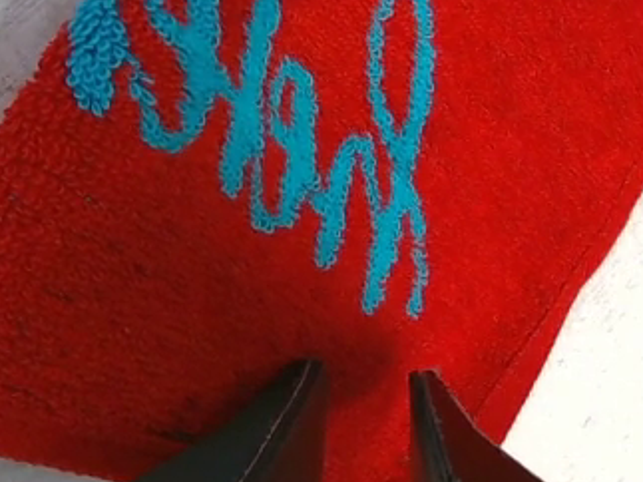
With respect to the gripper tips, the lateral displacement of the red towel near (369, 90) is 0.1 centimeters right.
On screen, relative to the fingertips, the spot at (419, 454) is lower.
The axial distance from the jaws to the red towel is 2.8 centimeters.
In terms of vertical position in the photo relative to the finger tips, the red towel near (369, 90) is further up.
